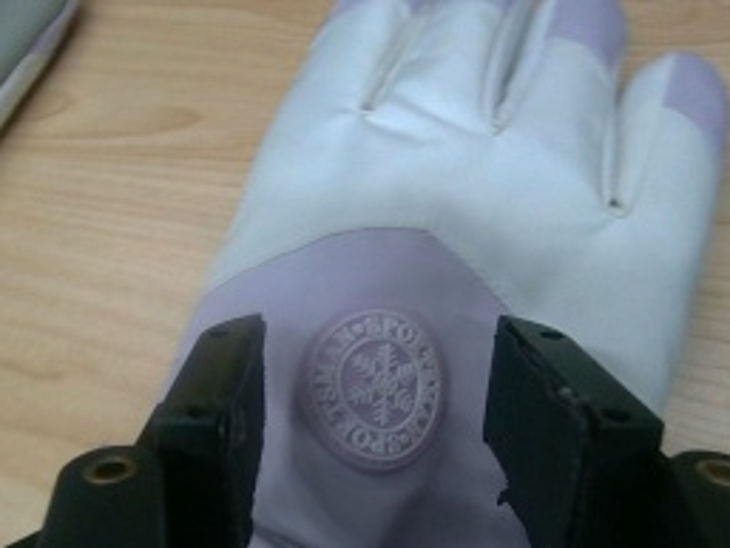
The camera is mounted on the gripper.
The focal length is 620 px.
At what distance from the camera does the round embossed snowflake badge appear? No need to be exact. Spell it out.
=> Four inches.
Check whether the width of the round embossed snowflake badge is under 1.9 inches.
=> Yes.
